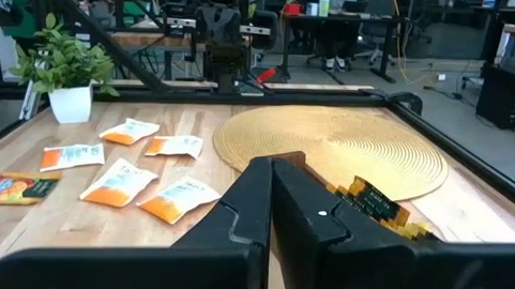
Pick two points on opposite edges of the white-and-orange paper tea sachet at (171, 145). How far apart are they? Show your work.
Real size ≈ 8.2 cm
Opposite edges: (150, 145), (202, 147)
Size in pixels = √((202 - 150)² + (147 - 145)²) = 52 px
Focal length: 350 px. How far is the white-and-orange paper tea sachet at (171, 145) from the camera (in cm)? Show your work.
Depth = focal length · real size / size in pixels = 350 · 8.2 / 52 = 55.2 cm
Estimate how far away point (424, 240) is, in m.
0.241
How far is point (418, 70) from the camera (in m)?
4.564
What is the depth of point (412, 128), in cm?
66.1
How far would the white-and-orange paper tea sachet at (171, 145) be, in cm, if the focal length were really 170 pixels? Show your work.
Depth = focal length · real size / size in pixels = 170 · 8.2 / 52 = 26.8 cm
